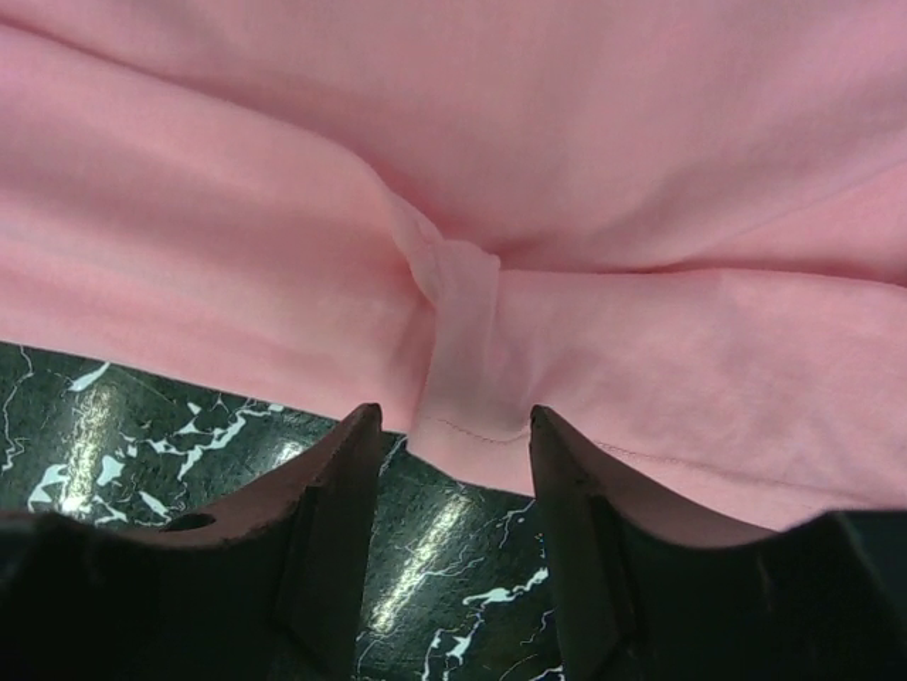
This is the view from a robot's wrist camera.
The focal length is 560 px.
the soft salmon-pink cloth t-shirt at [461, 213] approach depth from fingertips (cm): 4.4
